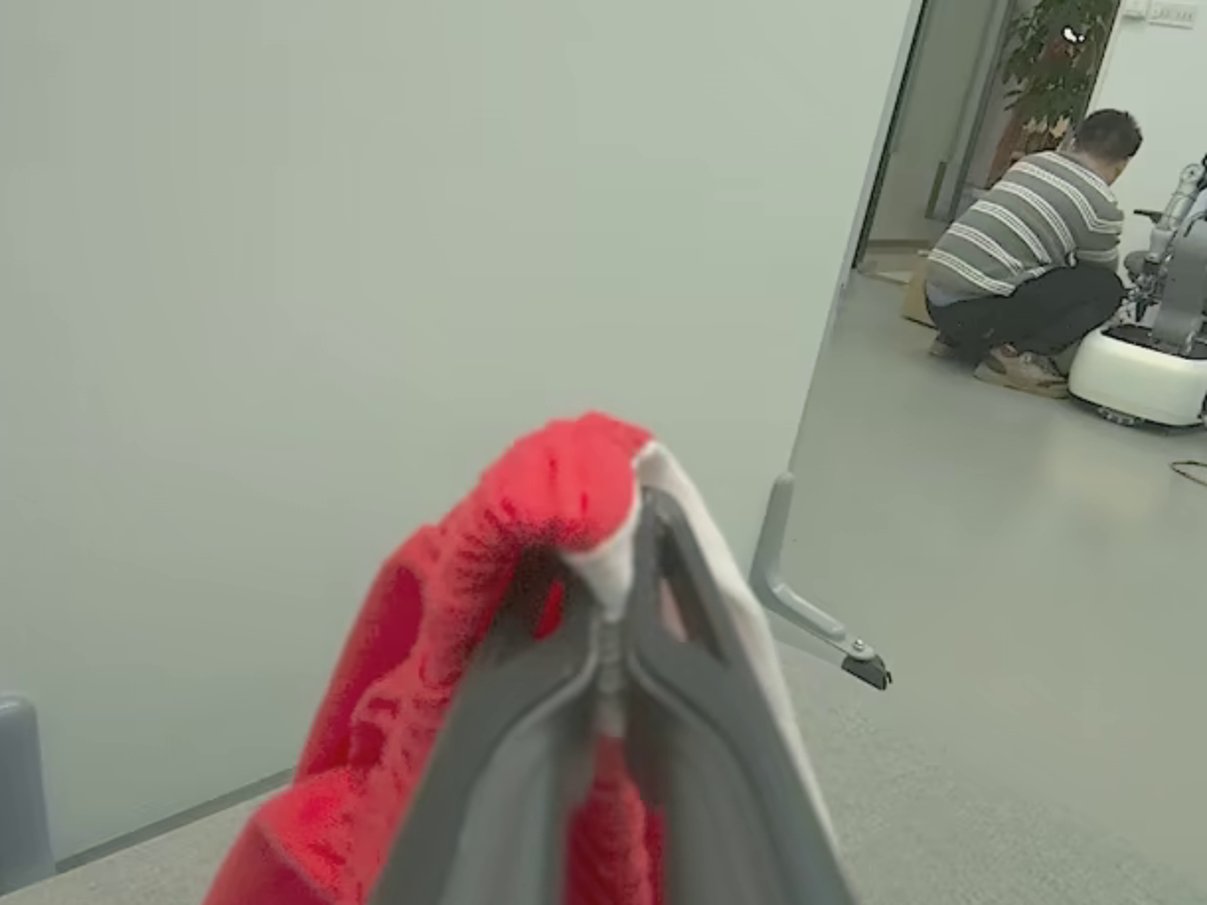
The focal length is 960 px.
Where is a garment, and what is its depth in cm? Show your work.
Position in the image: (1038, 226)
Opposite edges: (1005, 174), (1030, 276)
Span in pixels = sqrt((1030 - 1005)**2 + (276 - 174)**2) = 105 px
Real span ~ 29.5 cm
Depth = focal length * real span / span in pixels = 960 * 29.5 / 105 = 269.7 cm
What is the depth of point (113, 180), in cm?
54.5
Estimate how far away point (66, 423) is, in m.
0.567
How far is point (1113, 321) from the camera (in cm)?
263.5
